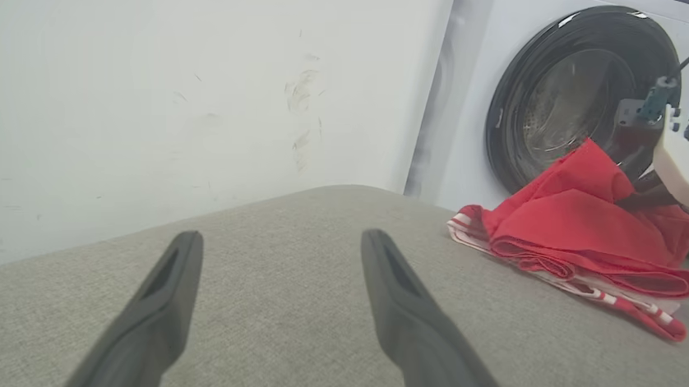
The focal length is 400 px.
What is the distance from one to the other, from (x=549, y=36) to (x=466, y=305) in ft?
1.982

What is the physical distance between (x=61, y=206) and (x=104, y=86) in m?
0.146

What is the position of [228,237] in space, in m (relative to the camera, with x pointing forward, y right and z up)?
(0.342, -0.100, -0.038)

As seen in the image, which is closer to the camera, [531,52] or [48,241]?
[48,241]

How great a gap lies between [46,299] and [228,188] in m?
0.433

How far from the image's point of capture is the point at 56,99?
0.395 metres

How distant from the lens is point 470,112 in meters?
0.795

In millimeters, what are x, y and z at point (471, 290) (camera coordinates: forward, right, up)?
(342, 104, -80)

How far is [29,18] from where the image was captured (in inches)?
14.03

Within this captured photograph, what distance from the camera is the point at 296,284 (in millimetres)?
279

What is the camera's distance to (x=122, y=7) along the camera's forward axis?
0.428 metres

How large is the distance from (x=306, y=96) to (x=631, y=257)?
0.500 m

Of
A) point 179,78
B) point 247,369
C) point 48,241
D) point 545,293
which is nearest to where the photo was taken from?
point 247,369

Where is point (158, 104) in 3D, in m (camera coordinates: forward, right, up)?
(0.496, -0.236, 0.114)

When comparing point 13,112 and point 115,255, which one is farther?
point 13,112

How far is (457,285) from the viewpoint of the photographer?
34.6 cm

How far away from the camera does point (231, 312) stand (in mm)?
232

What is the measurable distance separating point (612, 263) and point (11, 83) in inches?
22.37

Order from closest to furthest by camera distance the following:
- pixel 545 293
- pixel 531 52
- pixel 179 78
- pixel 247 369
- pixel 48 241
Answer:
pixel 247 369, pixel 545 293, pixel 48 241, pixel 179 78, pixel 531 52

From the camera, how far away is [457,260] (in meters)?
0.401

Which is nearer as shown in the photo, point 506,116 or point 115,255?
point 115,255

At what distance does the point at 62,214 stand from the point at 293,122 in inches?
15.20

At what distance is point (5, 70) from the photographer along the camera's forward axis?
13.76 inches
